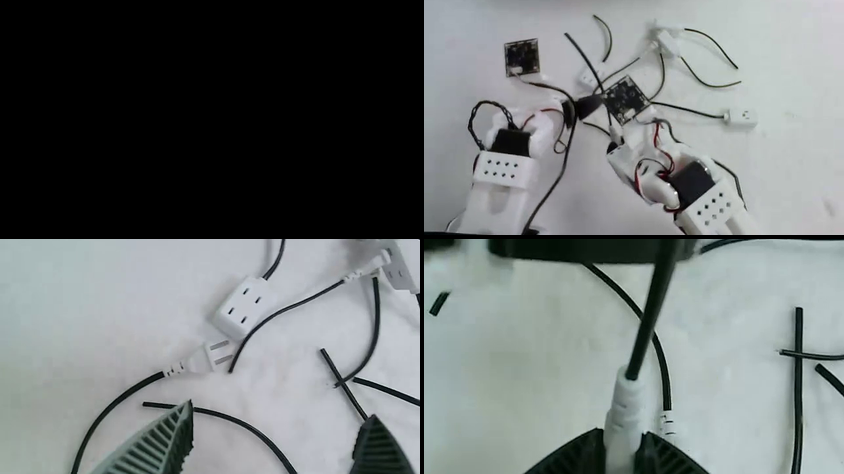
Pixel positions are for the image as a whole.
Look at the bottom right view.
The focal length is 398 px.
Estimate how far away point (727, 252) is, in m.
0.256
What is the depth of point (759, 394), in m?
0.237
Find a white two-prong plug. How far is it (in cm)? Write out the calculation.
Position in the image: (621, 448)
Edge pixels: (604, 432), (641, 437)
Size in the image = sqrt((641 - 604)^2 + (437 - 432)^2) = 37 px
Physical size ≈ 1.2 cm
Distance = focal length * physical size / size in the image = 398 * 1.2 / 37 = 12.9 cm
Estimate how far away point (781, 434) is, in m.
0.233
